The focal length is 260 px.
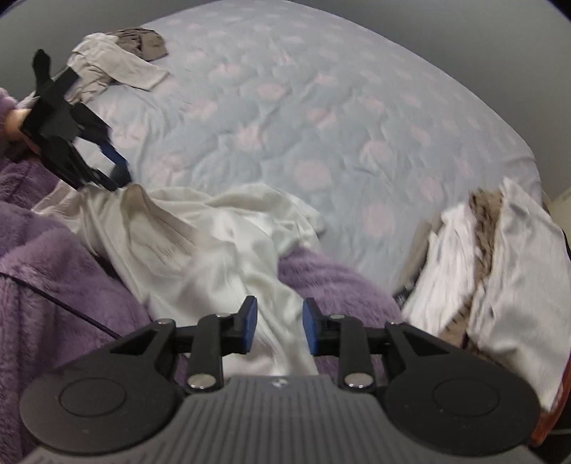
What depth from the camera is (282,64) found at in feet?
2.12

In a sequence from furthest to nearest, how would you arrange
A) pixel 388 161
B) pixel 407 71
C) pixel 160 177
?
pixel 407 71
pixel 388 161
pixel 160 177

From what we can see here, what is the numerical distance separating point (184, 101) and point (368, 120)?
0.45m

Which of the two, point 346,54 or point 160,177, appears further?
point 346,54

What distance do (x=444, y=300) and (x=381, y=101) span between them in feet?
1.92

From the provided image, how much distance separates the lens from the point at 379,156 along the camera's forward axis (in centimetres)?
54.3

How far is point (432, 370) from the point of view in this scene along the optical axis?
5.5cm

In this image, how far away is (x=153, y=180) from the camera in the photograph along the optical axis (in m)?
0.44

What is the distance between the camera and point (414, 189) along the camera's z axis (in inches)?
20.38

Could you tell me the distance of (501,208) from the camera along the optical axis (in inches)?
10.28

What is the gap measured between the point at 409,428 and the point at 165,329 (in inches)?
3.03

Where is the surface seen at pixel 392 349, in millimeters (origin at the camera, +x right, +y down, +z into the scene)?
(35, 34, 75)

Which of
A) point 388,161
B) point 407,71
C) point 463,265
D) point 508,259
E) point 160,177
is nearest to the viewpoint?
point 508,259

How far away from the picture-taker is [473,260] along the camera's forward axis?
11.02 inches

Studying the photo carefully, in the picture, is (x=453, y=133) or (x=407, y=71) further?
(x=407, y=71)

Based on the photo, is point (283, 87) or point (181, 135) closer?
point (181, 135)

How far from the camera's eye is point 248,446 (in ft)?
0.12

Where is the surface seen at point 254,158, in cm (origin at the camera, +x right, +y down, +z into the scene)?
(-5.2, -15.6, 48.9)

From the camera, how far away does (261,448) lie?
1.47 inches

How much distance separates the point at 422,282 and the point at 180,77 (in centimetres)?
72.0

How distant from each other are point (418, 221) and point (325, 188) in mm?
197

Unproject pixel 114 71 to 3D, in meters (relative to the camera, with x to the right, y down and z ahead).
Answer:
(-0.461, -0.471, 0.518)

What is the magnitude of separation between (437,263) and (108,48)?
94.7 centimetres
